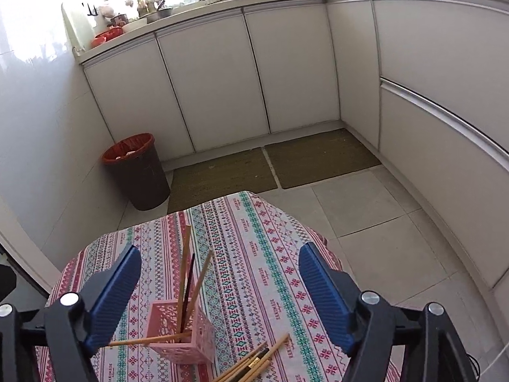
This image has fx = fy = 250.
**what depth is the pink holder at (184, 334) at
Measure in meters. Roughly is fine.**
The pink holder at (184, 334) sits 0.32 meters from the camera.

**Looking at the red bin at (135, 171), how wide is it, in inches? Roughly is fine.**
The physical width of the red bin at (135, 171) comes out to 9 inches.

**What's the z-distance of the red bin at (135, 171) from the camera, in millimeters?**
Measured from the camera, the red bin at (135, 171) is 1044 millimeters away.

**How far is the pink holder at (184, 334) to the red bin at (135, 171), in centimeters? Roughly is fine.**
The estimated distance from the red bin at (135, 171) to the pink holder at (184, 334) is 83 centimeters.

